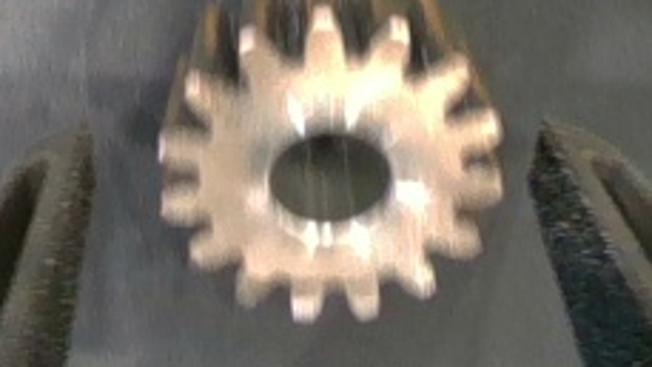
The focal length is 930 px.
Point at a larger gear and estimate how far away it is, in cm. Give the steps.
Position in the image: (331, 95)
Endpoints: (163, 163), (493, 163)
Size in pixels = 493 − 163 = 330 px
Real size ≈ 3.8 cm
Distance from the camera = focal length × real size / size in pixels = 930 × 3.8 / 330 = 10.7 cm
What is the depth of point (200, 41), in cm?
11.7
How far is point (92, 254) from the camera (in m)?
0.15
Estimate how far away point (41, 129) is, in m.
0.14
